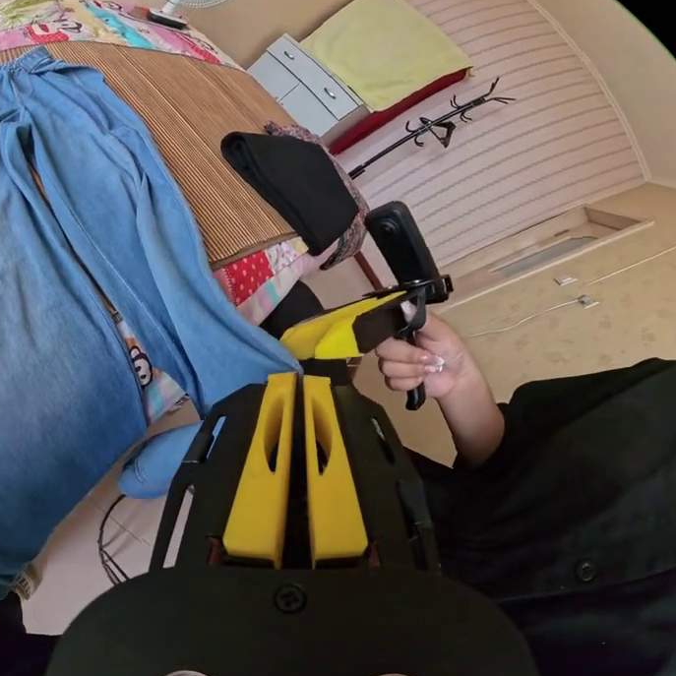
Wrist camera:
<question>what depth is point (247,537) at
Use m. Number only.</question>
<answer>0.052</answer>
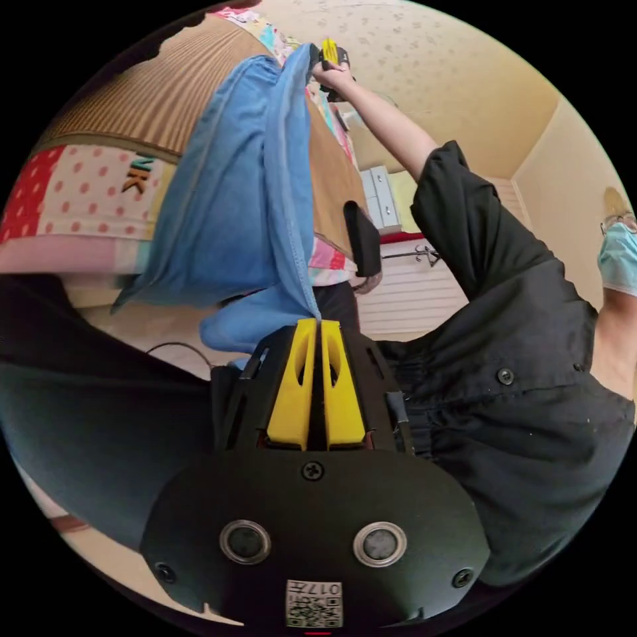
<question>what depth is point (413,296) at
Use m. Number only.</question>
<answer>2.890</answer>
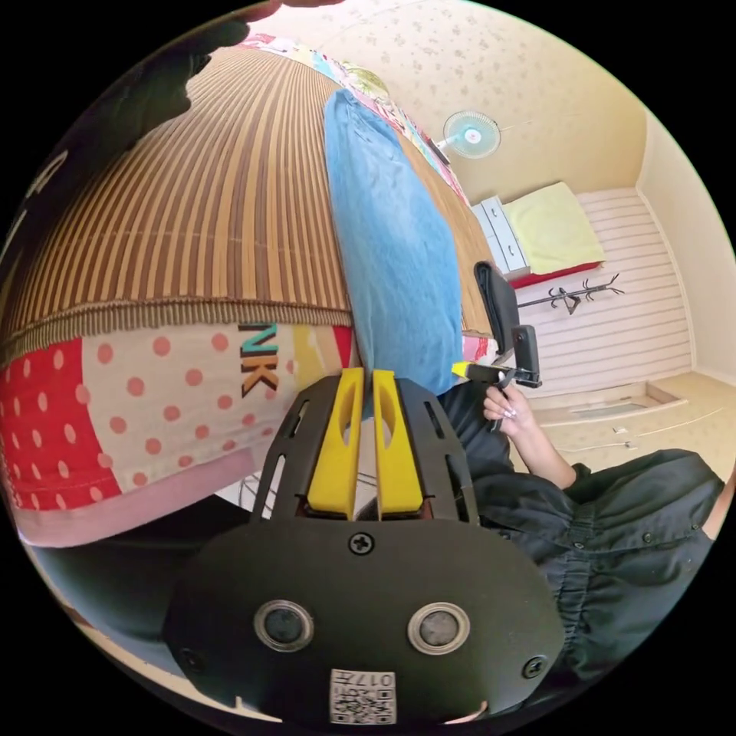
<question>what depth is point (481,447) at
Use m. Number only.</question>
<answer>0.587</answer>
